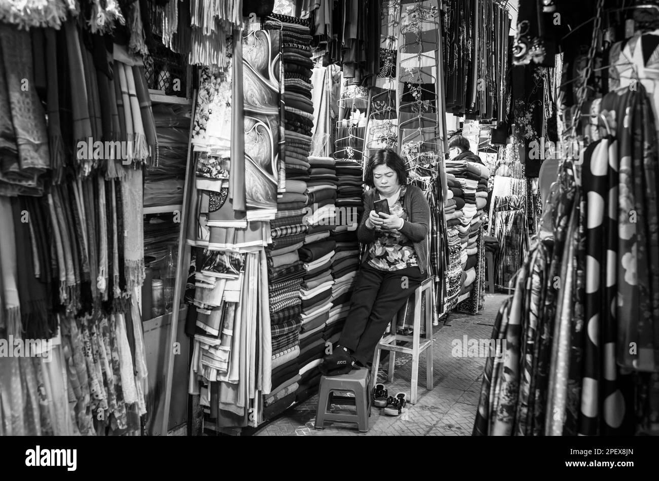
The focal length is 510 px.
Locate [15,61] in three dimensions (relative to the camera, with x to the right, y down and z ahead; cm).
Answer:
(-98, -56, 160)

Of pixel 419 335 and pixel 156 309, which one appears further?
pixel 419 335

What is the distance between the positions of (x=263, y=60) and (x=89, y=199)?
122cm

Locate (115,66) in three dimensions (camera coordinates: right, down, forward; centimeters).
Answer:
(-82, -67, 197)

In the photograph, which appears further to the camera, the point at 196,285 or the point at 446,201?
the point at 446,201

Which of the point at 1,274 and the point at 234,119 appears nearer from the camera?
the point at 1,274

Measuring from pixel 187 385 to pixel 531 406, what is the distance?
6.34 feet

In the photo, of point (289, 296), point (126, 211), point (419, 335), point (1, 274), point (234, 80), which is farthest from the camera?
point (419, 335)

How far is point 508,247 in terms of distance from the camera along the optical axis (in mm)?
6496

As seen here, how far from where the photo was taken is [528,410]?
1650 millimetres

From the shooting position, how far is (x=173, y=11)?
222 cm

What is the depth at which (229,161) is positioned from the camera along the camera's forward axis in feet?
8.78

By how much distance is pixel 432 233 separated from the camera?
13.4 feet

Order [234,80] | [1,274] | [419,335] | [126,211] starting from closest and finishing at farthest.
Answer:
[1,274], [126,211], [234,80], [419,335]

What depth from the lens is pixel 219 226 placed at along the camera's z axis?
2.72 metres

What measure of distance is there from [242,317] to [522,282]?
1546 millimetres

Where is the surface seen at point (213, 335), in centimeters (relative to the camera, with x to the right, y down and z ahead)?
(-62, 51, 275)

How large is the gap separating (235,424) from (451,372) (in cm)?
196

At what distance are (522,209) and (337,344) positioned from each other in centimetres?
390

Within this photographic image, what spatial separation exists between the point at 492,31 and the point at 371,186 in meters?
2.39

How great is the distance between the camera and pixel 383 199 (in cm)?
353

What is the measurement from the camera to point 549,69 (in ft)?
9.46

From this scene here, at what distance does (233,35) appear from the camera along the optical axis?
2.55m
